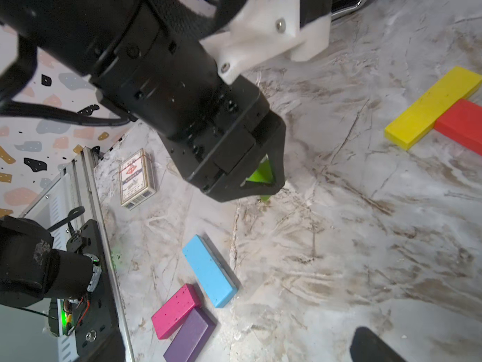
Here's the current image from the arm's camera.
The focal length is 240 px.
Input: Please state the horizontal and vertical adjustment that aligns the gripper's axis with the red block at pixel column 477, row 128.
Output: right 212 mm, then up 52 mm
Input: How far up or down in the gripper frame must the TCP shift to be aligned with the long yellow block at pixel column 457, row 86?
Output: up 83 mm
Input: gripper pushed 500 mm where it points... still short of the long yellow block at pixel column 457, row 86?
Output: no
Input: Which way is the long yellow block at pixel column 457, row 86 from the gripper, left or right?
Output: right
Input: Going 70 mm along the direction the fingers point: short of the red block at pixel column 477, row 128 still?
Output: yes
